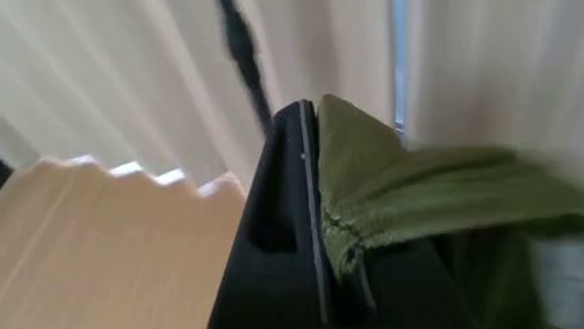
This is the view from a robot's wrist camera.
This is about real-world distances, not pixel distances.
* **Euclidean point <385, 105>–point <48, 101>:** 94.2 centimeters
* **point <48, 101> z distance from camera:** 121.0 centimeters
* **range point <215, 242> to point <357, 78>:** 68.4 centimeters
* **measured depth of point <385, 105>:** 79.7 centimeters
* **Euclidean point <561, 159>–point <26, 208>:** 154.9 centimeters
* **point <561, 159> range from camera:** 88.1 centimeters
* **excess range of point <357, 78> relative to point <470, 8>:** 15.3 centimeters
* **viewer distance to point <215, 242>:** 127.2 centimeters
